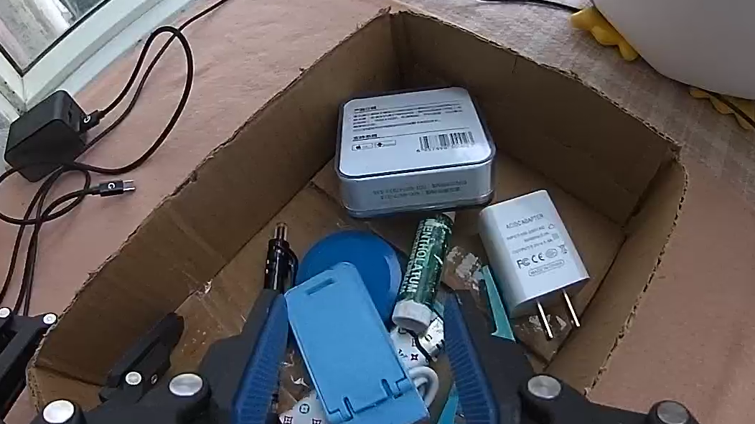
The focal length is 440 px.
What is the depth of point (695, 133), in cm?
22.6
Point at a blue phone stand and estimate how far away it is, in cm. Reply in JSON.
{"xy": [352, 363], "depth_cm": 16.6}
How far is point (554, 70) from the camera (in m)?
0.178
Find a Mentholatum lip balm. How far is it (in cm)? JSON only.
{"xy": [427, 263], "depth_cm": 18.3}
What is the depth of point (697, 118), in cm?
23.1
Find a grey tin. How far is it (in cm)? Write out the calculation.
Pixel: (415, 148)
Edges: (335, 159), (494, 144)
Size in the image = √((494 - 335)² + (159 - 144)²) = 160 px
Real size ≈ 7.0 cm
Distance = focal length × real size / size in the image = 440 × 7.0 / 160 = 19.2 cm
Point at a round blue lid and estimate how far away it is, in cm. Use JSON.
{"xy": [362, 260], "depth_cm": 19.8}
